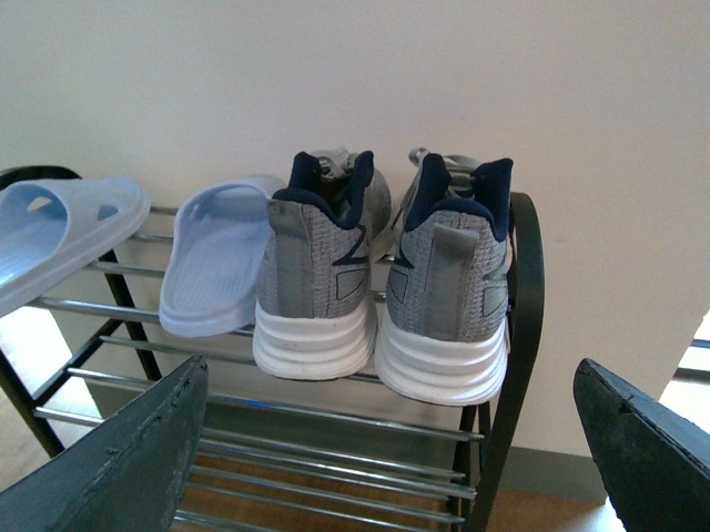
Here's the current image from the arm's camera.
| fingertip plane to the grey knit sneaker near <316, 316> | 13.1 cm |
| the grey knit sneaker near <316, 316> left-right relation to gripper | left |
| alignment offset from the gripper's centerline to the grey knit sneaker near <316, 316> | left by 3.0 cm and down by 8.0 cm |
